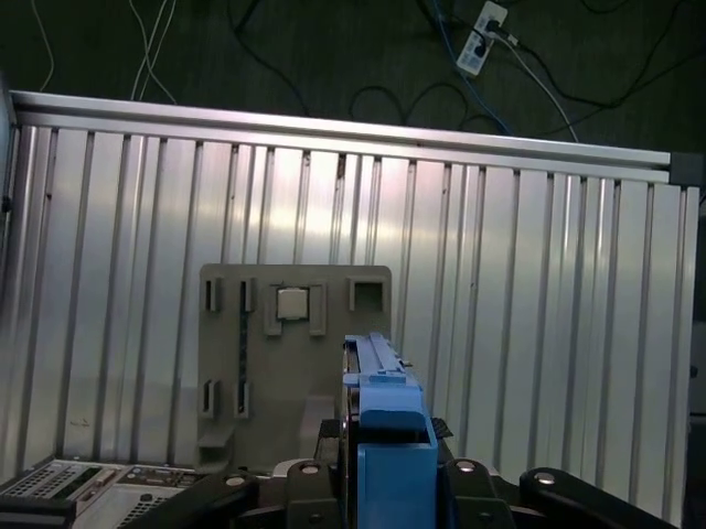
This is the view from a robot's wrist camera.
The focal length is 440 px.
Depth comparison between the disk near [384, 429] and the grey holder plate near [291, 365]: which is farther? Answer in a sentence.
From the camera's viewpoint, the farther of the disk near [384, 429] and the grey holder plate near [291, 365] is the grey holder plate.
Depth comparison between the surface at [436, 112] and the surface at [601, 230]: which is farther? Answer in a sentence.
From the camera's viewpoint, the farther of the surface at [436, 112] and the surface at [601, 230] is the surface at [436, 112].
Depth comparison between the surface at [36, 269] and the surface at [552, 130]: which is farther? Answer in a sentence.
From the camera's viewpoint, the farther of the surface at [36, 269] and the surface at [552, 130] is the surface at [552, 130].
